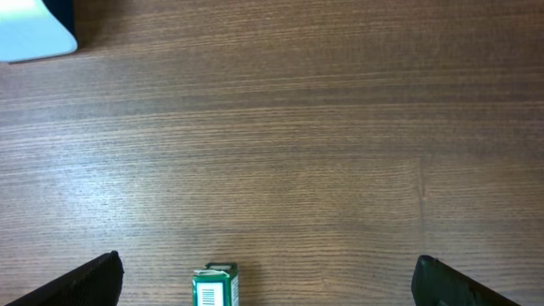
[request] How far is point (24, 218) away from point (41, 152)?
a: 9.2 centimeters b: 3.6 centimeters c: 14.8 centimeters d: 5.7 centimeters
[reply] d
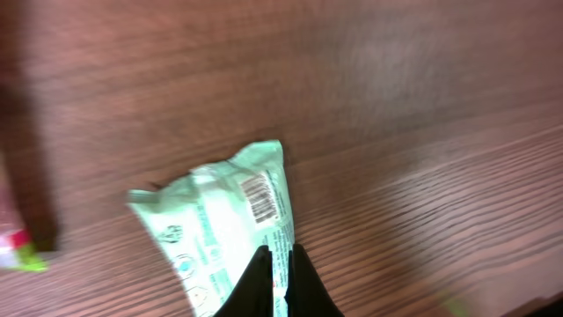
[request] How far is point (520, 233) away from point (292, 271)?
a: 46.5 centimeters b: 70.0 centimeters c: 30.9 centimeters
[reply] c
